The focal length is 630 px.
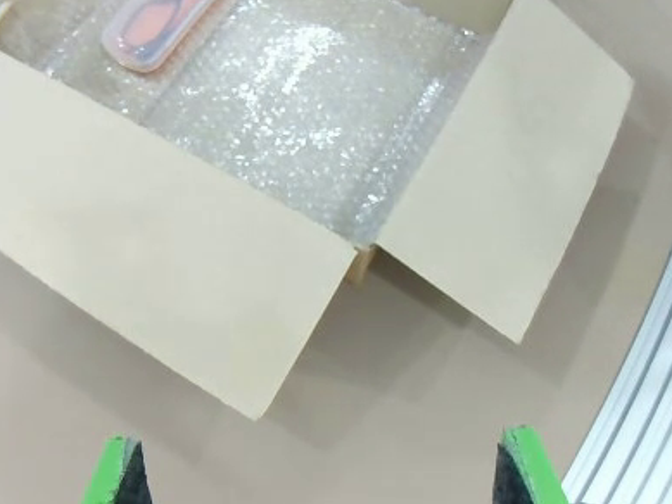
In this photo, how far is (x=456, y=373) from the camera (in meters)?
0.465

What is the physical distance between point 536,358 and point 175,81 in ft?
1.241

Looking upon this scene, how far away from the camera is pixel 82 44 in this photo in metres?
0.525

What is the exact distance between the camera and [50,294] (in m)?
0.474

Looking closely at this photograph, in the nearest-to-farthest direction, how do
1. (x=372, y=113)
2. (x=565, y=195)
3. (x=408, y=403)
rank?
(x=565, y=195), (x=408, y=403), (x=372, y=113)

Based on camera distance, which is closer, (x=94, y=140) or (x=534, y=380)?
(x=94, y=140)

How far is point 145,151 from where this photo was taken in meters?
0.400

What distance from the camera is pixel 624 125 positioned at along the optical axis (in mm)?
524

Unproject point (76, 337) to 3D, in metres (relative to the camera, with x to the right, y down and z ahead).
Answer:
(-0.206, 0.067, 0.466)

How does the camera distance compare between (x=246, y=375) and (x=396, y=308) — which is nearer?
(x=246, y=375)

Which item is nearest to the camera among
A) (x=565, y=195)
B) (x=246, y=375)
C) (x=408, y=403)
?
(x=246, y=375)

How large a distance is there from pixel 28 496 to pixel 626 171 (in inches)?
22.57

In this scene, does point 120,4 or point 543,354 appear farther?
point 120,4

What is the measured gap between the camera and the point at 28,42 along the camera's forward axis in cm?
48.4

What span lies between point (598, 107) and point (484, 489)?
0.302 meters

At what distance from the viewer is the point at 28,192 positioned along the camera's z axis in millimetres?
410

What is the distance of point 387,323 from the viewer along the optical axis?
1.554 ft

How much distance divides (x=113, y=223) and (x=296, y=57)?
226 millimetres

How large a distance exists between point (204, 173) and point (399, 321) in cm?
18.7

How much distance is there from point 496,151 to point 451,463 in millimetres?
230

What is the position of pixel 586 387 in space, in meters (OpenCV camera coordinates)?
(0.200, 0.106, 0.464)

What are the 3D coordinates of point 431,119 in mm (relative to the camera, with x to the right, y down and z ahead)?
(77, -106, 494)

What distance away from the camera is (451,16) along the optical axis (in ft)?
1.724
